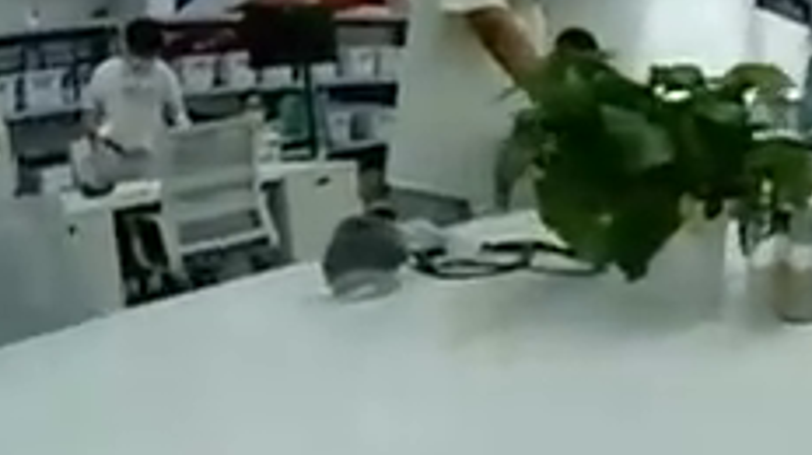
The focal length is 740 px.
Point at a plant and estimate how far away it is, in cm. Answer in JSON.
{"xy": [621, 155], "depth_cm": 71.3}
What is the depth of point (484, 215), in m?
1.648
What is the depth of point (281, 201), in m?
3.071
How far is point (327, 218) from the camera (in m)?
3.155
